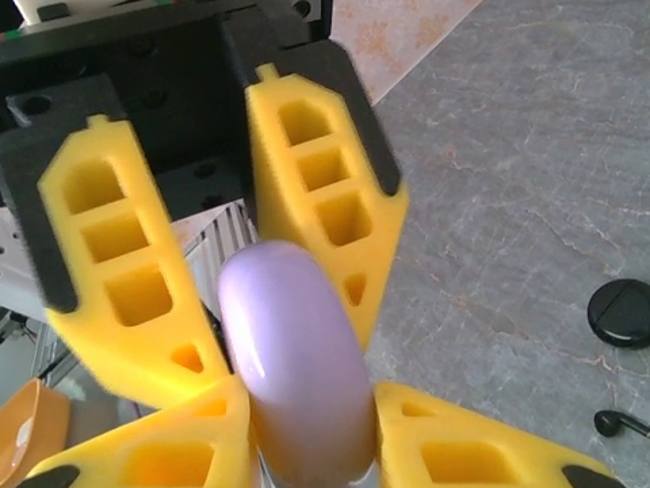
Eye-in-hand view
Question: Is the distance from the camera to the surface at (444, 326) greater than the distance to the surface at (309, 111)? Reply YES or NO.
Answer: YES.

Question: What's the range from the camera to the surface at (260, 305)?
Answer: 8.7 cm.

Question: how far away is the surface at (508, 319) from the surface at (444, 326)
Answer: 5.8 cm.

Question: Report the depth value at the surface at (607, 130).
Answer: 45.5 cm.

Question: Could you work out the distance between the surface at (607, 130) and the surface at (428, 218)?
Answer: 18.2 cm.

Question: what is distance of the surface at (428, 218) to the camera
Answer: 54.7 cm.

